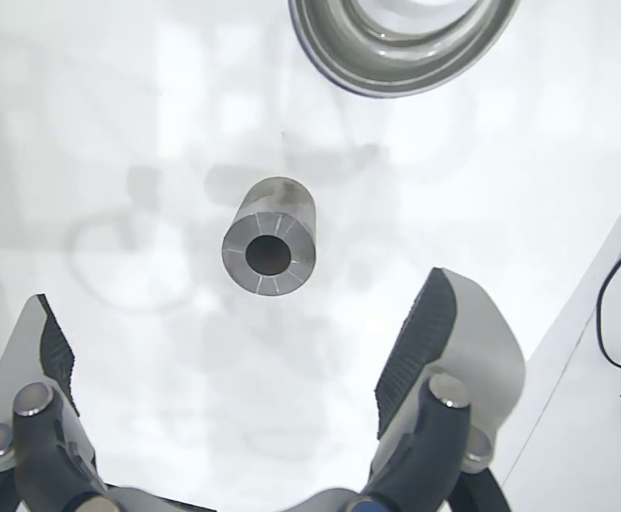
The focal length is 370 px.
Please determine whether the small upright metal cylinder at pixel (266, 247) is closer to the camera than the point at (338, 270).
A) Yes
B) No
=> A) Yes
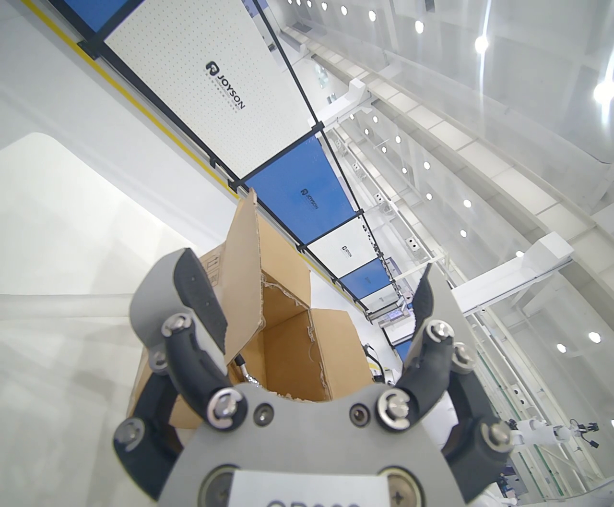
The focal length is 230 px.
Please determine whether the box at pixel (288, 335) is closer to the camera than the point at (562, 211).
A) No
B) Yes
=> B) Yes
